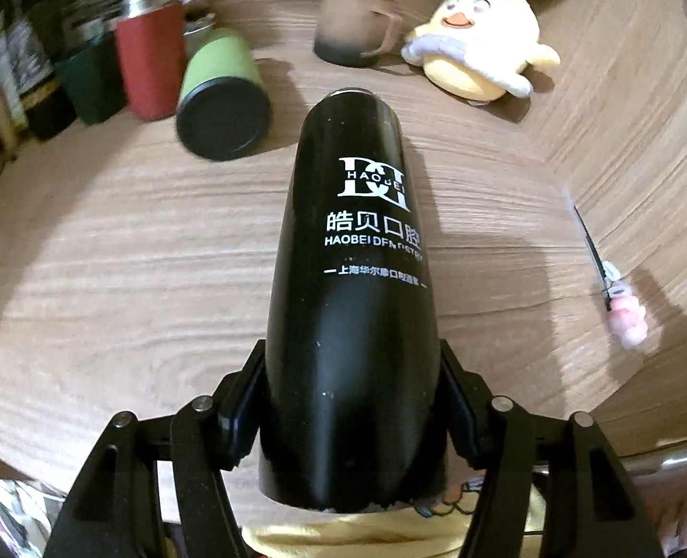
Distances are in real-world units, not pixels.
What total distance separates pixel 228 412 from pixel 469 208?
0.208 meters

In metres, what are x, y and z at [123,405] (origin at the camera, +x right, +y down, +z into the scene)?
(-0.106, 0.062, 0.103)

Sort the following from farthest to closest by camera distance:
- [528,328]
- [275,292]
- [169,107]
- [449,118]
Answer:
[449,118], [169,107], [528,328], [275,292]

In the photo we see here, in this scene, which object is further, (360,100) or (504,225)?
(504,225)

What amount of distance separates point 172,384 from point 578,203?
39.6 centimetres

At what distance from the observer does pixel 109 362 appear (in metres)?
0.111

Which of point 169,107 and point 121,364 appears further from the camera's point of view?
point 169,107

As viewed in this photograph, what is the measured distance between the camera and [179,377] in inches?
4.65

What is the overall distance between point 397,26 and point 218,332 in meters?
0.339

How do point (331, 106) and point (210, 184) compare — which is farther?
point (210, 184)

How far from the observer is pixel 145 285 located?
0.135m

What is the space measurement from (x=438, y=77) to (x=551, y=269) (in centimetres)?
26.2

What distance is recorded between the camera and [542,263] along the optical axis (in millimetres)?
197

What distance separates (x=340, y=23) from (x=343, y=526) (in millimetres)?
429

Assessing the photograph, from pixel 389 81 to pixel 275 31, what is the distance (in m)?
0.186

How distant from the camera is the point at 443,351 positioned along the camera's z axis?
10.4 centimetres

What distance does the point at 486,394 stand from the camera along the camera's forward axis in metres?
0.080

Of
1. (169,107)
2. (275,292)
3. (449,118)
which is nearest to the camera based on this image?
(275,292)

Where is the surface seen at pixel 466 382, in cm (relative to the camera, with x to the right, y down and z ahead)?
(4.0, 3.4, 8.6)

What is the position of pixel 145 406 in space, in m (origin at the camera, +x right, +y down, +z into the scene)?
(-0.093, 0.060, 0.107)

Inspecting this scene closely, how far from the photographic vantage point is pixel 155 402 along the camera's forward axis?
0.358ft

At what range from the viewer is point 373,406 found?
0.073 metres

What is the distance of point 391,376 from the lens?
0.256ft
